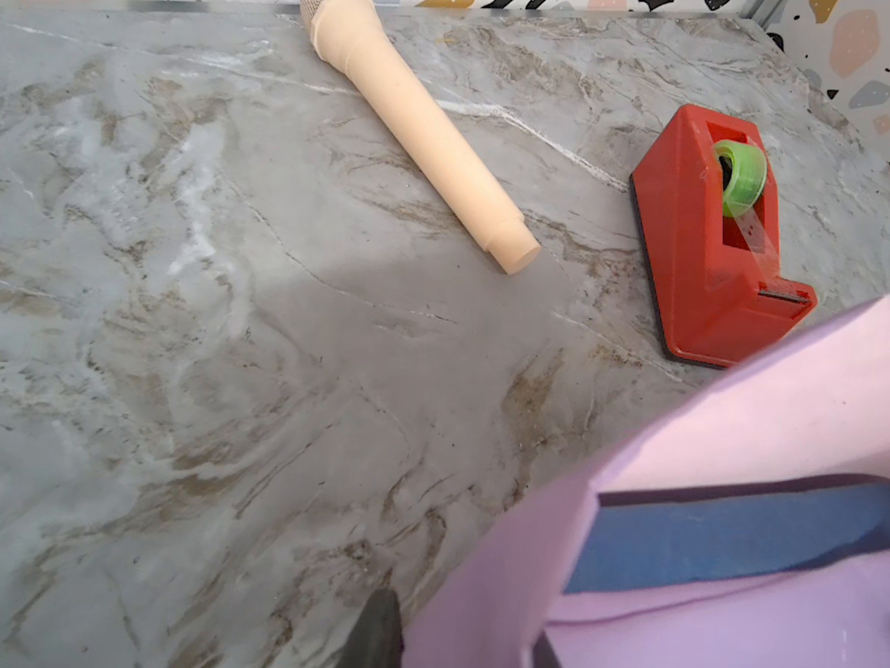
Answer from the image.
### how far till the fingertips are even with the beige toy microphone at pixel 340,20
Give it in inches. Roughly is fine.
13 inches

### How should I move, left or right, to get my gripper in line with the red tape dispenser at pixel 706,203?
right

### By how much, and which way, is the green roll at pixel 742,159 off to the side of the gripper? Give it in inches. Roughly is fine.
7 inches to the right

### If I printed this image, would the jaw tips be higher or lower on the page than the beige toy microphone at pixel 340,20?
lower

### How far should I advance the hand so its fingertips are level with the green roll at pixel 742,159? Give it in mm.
251 millimetres

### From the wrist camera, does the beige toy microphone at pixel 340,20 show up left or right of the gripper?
left

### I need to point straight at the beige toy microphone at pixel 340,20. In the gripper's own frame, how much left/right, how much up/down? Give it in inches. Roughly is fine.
3 inches to the left, then 4 inches up

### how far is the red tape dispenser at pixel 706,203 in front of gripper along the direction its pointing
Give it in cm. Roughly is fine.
24 centimetres

